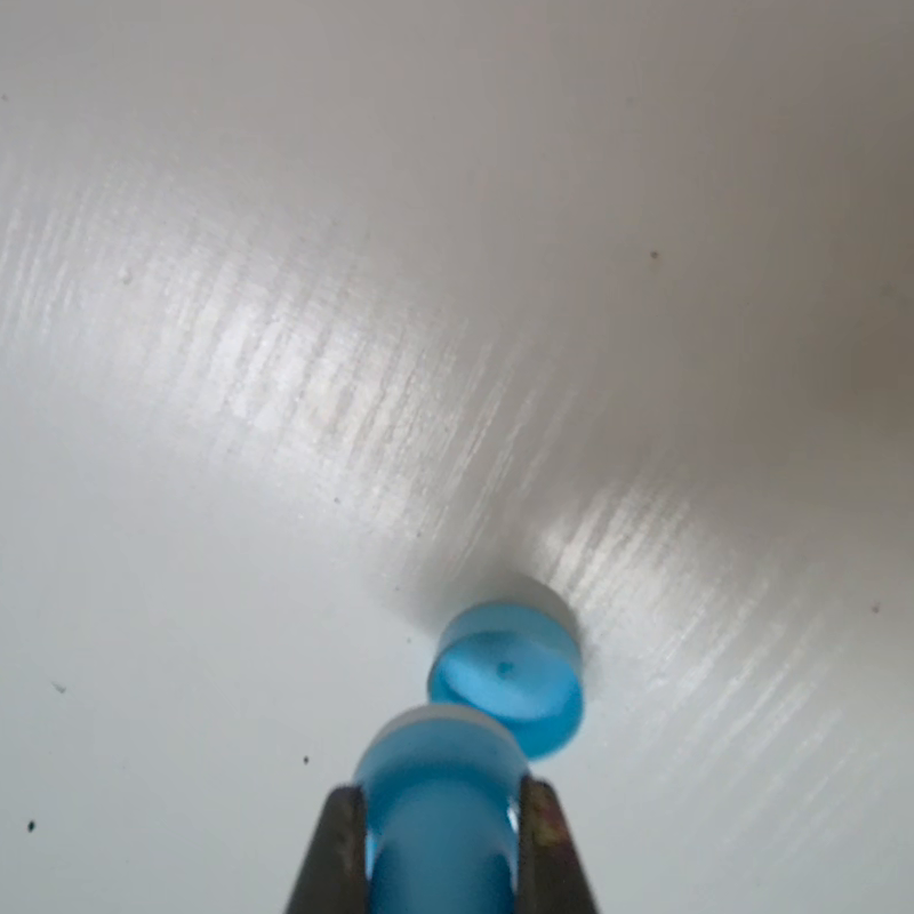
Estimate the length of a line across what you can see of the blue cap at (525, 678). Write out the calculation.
Real size ≈ 2.6 cm
Opposite edges: (444, 631), (582, 711)
Size in pixels = sqrt((582 - 444)^2 + (711 - 631)^2) = 160 px
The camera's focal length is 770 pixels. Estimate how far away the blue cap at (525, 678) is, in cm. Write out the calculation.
Depth = focal length * real size / size in pixels = 770 * 2.6 / 160 = 12.5 cm
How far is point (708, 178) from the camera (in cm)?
10.5
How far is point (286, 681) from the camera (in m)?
0.142
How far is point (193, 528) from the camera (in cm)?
13.2
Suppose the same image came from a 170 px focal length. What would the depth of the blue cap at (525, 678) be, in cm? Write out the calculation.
Depth = focal length * real size / size in pixels = 170 * 2.6 / 160 = 2.8 cm
